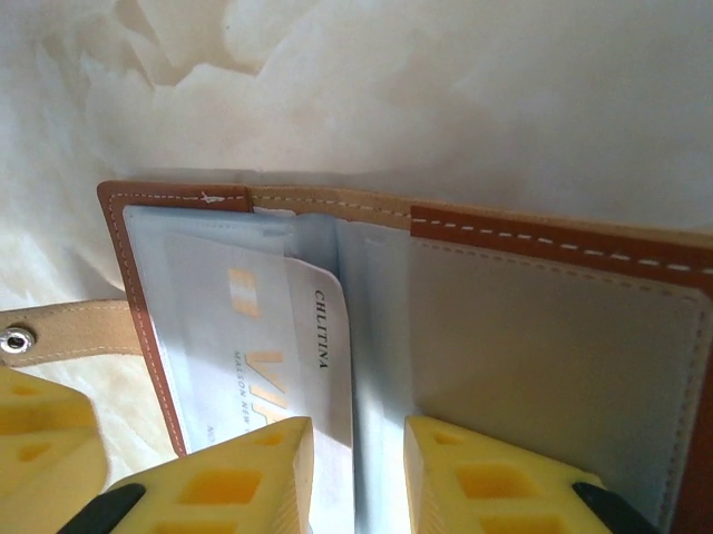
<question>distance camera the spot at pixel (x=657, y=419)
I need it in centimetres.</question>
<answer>Roughly 6.3 cm.</answer>
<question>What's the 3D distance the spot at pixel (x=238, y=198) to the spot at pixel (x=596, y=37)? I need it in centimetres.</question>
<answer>About 7.5 cm, straight-line.</answer>
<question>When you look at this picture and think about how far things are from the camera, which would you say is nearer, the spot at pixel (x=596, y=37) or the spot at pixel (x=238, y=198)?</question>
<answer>The spot at pixel (x=596, y=37) is nearer the lens.</answer>
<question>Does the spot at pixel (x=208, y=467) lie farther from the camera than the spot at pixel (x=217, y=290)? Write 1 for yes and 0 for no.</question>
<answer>0</answer>
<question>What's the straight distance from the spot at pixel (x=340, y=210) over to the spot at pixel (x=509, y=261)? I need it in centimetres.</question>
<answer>Somewhere around 3.4 cm.</answer>
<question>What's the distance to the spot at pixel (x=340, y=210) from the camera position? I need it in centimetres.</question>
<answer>8.7 cm from the camera.</answer>
